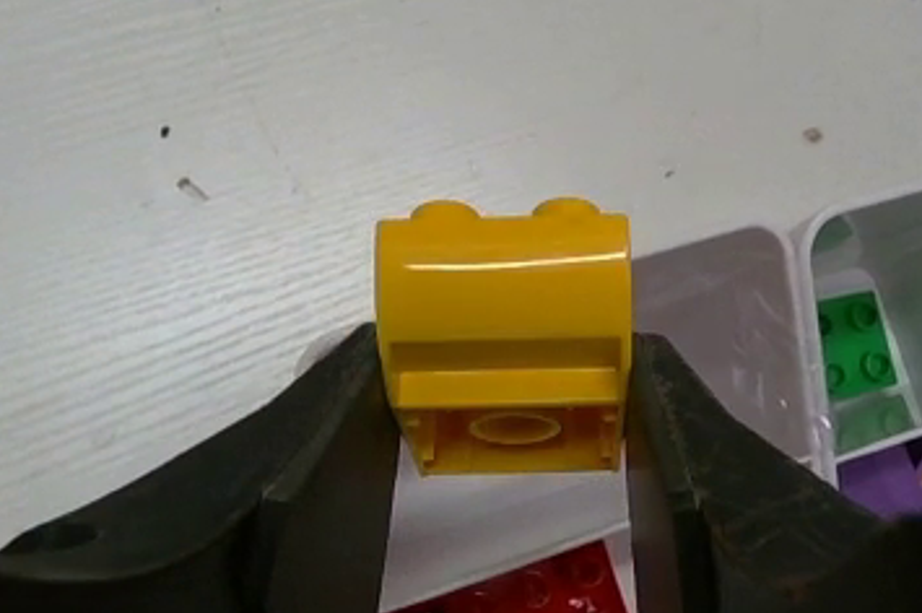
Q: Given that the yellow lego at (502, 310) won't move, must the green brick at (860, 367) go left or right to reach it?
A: left
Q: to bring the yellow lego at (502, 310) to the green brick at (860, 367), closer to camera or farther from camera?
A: farther
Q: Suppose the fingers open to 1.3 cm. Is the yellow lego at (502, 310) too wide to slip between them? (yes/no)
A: yes
